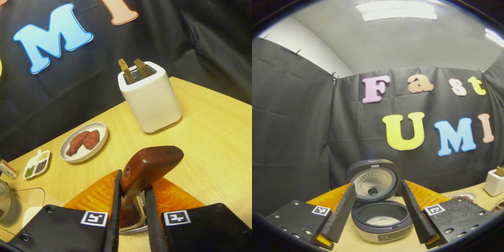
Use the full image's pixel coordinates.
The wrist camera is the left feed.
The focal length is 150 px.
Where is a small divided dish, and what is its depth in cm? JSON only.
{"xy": [37, 164], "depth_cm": 50.0}
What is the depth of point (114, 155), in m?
0.404
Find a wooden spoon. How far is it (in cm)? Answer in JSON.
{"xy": [148, 169], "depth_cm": 8.1}
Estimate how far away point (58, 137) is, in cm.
69.1
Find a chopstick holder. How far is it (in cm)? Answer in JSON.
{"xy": [151, 99], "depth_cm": 35.0}
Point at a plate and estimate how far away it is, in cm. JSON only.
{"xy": [83, 142], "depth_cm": 50.5}
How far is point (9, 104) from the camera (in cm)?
61.3
